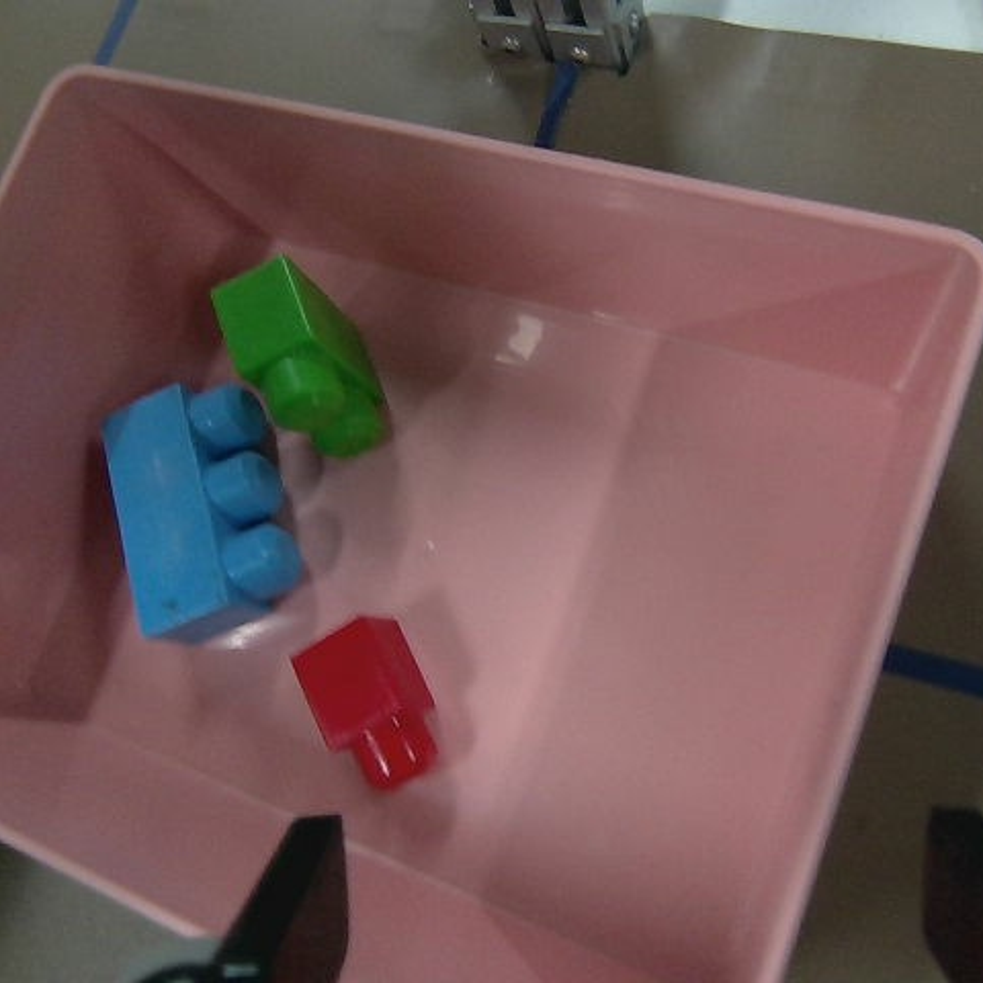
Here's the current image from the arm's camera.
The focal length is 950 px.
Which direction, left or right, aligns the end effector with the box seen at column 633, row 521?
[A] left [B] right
[B] right
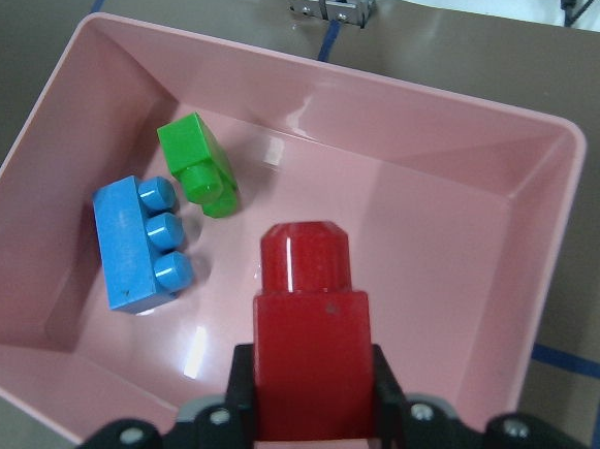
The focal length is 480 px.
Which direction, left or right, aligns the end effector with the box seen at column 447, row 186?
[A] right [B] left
[A] right
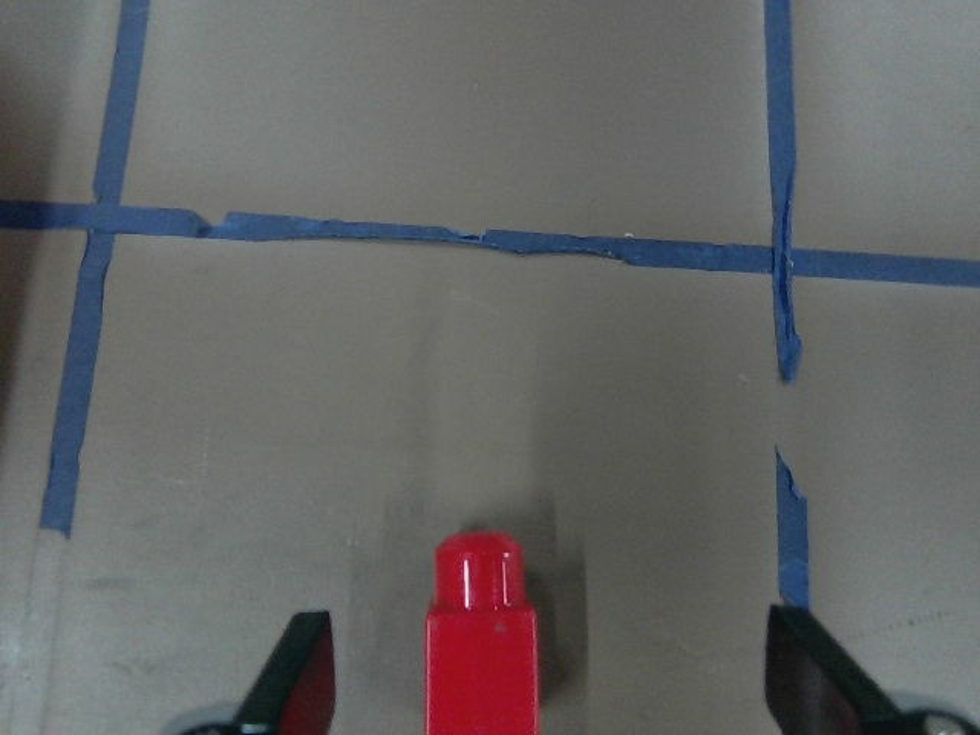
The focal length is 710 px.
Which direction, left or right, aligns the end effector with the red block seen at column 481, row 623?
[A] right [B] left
[B] left
